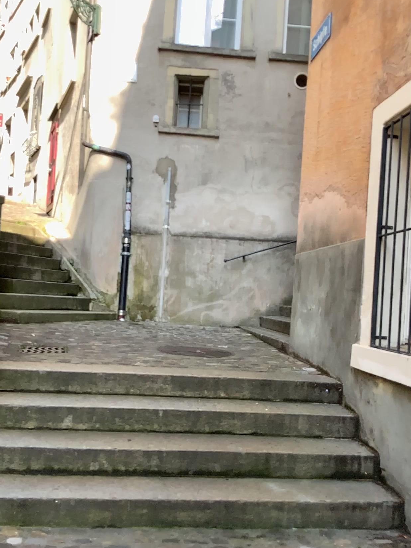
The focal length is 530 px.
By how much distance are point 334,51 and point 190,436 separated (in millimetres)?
3263

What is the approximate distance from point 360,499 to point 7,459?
191 cm

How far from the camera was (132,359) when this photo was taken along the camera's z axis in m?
4.04

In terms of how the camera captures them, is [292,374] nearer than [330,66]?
Yes

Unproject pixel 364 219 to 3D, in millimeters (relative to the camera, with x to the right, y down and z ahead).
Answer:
(1070, -367, 3553)

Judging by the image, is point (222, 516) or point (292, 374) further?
point (292, 374)

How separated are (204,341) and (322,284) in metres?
1.19

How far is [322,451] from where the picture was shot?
10.2 ft

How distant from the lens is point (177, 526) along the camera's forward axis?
2.58 m

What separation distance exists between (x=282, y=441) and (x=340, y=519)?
57 cm

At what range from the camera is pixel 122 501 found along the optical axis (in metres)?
2.68

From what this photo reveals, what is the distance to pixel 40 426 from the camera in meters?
3.14

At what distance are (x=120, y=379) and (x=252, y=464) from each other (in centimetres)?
113

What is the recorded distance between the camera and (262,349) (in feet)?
15.1

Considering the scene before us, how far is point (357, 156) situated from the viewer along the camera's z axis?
148 inches

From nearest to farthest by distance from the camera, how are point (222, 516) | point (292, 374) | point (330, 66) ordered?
point (222, 516) < point (292, 374) < point (330, 66)

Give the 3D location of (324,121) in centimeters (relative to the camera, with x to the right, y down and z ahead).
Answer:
(102, -130, 455)

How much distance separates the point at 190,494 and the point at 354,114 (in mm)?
2809

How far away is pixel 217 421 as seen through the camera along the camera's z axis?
333cm

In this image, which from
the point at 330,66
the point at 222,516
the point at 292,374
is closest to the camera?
the point at 222,516

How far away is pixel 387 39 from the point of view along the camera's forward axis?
11.2ft

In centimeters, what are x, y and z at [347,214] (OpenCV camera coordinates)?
(103, -43, 386)
